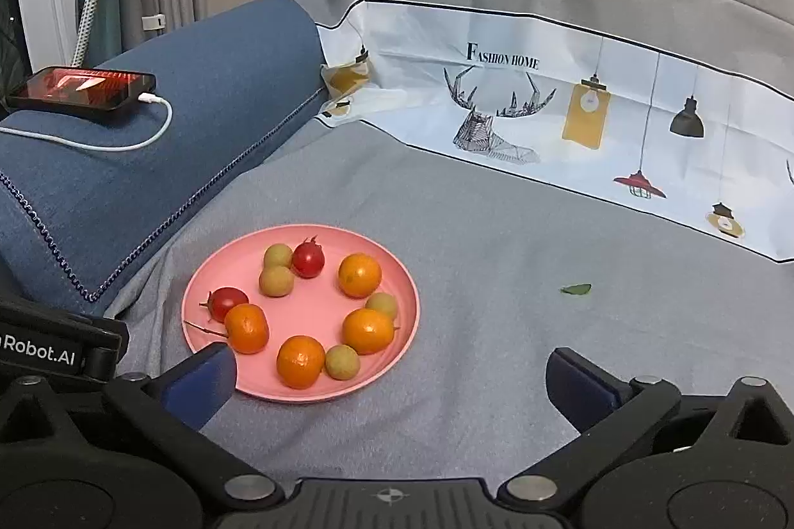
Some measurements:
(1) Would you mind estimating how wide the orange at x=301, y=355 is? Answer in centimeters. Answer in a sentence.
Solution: The width across the orange at x=301, y=355 works out to 3.3 centimeters.
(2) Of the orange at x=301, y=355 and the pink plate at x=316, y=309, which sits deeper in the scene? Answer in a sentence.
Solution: Between the orange at x=301, y=355 and the pink plate at x=316, y=309, the one lying at greater depth is the pink plate.
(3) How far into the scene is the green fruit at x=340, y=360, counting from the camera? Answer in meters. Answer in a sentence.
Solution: The camera sees the green fruit at x=340, y=360 at a depth of 0.347 meters.
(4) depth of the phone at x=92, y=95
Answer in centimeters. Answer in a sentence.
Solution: The distance between the lens and the phone at x=92, y=95 is 36.1 centimeters.
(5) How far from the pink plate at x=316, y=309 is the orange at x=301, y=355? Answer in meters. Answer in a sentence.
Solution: The pink plate at x=316, y=309 lies at a distance from the orange at x=301, y=355 of about 0.076 meters.
